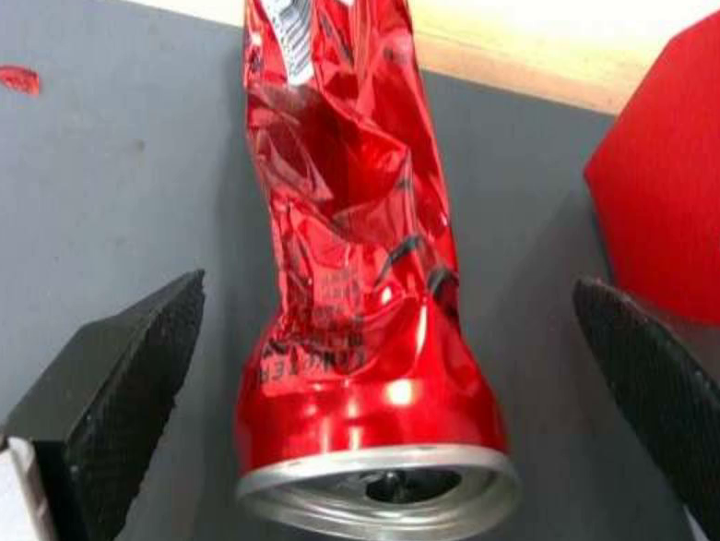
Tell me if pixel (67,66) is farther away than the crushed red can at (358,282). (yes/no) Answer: yes
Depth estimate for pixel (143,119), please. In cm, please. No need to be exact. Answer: 15 cm
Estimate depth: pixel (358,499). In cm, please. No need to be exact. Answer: 10 cm
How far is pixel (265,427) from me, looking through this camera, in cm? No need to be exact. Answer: 7 cm
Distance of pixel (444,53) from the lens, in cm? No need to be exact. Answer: 21 cm
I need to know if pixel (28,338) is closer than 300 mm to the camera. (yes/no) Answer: yes
